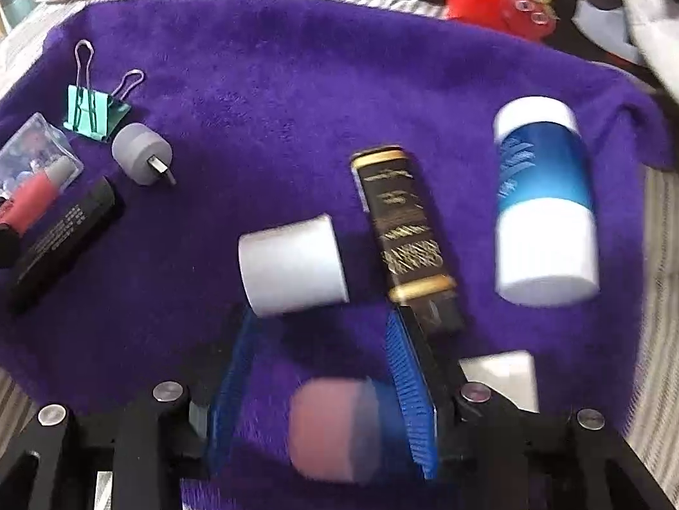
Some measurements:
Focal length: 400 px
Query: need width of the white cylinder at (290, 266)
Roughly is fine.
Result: Somewhere near 3 centimetres.
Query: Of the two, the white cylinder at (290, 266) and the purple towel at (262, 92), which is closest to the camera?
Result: Going with the white cylinder.
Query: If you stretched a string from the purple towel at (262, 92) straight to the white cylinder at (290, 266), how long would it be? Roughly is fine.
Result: It comes to 11 centimetres.
